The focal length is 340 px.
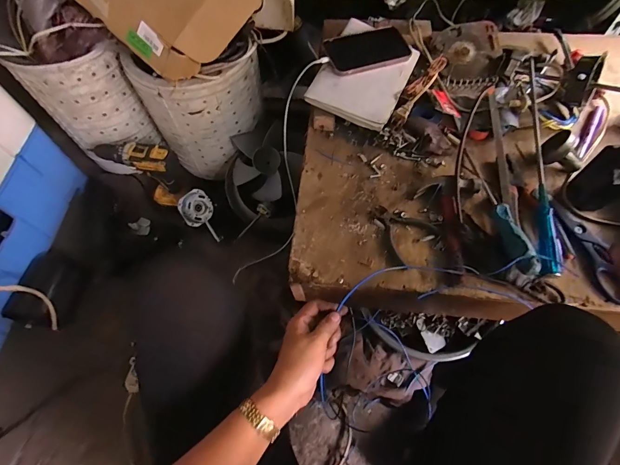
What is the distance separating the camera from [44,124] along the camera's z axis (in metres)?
0.840

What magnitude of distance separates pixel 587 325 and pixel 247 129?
29.51 inches

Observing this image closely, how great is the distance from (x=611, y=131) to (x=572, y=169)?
0.140 meters

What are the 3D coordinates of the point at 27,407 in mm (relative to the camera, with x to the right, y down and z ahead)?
(-619, 383, 747)

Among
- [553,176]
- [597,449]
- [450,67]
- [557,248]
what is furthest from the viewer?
[450,67]

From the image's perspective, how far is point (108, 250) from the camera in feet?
2.854

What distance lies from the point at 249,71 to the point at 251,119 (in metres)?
0.129

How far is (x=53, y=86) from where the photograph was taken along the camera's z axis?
712 mm

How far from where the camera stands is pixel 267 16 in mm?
739

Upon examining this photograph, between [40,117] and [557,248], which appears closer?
[557,248]

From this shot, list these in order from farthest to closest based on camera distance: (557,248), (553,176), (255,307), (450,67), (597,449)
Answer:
1. (255,307)
2. (450,67)
3. (553,176)
4. (557,248)
5. (597,449)

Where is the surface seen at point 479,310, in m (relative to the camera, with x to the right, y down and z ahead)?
(0.259, 0.118, 0.520)

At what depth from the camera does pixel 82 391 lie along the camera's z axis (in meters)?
0.769

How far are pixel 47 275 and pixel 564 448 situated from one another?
39.40 inches

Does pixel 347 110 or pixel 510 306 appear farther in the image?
pixel 347 110

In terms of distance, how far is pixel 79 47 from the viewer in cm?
69.0

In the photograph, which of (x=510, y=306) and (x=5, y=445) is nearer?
(x=510, y=306)

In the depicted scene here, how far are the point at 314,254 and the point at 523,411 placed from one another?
1.087 ft

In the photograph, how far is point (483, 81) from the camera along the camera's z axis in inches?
25.64

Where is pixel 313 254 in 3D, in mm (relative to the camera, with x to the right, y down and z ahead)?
(5, 34, 526)

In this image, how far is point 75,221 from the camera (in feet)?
2.896

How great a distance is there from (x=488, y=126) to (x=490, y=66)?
16.4cm

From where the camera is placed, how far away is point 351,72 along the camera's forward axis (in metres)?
0.602
